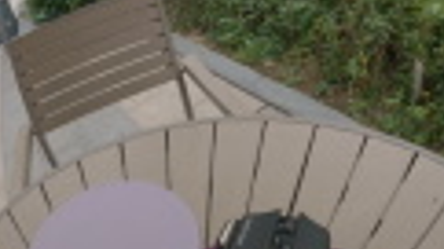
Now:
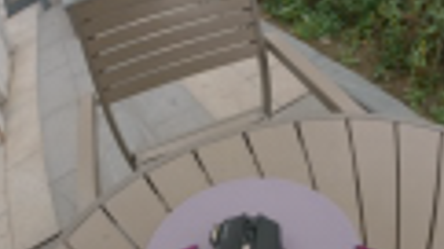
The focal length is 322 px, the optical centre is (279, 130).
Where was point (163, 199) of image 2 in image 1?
[50, 204]
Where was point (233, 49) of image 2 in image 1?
[152, 75]
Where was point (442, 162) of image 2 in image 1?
[310, 155]
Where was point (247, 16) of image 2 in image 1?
[162, 42]
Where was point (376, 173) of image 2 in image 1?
[233, 171]
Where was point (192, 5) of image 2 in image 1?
[111, 36]
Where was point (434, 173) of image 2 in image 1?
[299, 166]
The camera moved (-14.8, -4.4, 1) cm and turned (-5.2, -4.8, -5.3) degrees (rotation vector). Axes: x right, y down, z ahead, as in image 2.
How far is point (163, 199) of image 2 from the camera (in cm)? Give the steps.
Same point in image 1: (50, 204)
Lens distortion: too large to triangulate
Estimated depth ≈ 37.5 cm
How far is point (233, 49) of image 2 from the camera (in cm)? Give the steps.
Same point in image 1: (152, 75)
Lens distortion: too large to triangulate
Estimated depth ≈ 86.9 cm
